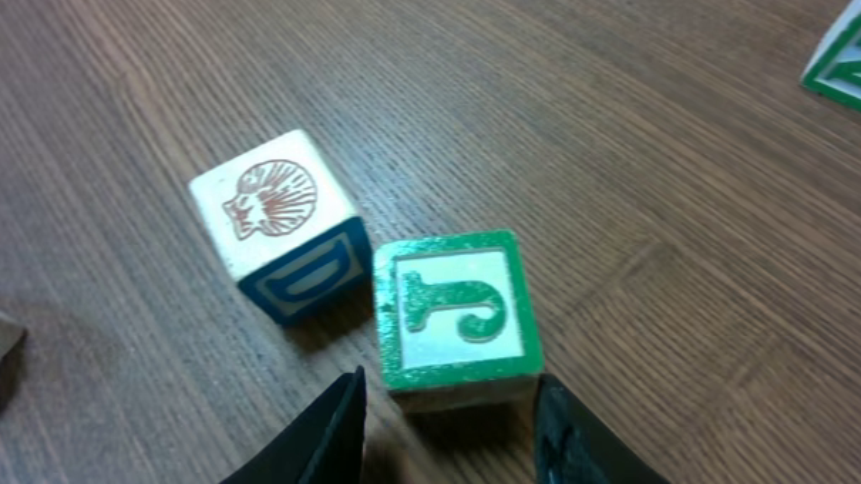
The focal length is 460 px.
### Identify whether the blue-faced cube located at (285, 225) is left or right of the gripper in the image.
left

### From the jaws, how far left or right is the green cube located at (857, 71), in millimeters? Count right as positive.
+129

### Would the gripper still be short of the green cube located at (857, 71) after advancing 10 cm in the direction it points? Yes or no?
no

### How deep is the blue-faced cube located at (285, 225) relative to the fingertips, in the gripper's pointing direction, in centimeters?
1.9

